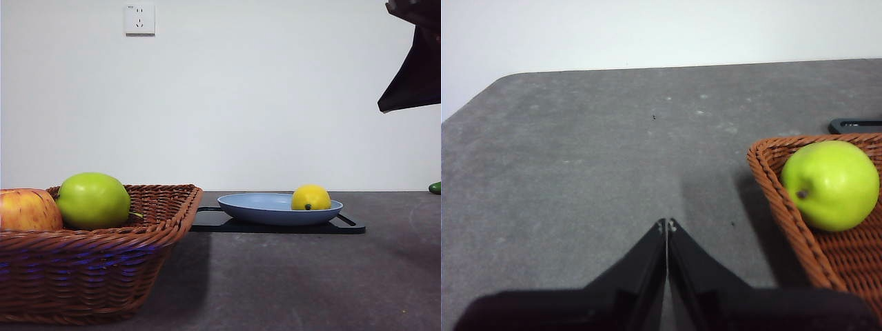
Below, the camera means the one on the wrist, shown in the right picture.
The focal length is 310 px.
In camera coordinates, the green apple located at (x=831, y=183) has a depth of 23.0 cm.
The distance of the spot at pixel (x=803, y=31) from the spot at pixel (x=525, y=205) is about 69.4 cm.
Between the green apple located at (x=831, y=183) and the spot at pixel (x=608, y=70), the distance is 60.6 cm.
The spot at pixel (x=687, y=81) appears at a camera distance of 64.9 cm.
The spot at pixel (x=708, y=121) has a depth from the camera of 49.0 cm.
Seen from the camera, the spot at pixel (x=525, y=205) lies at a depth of 32.9 cm.
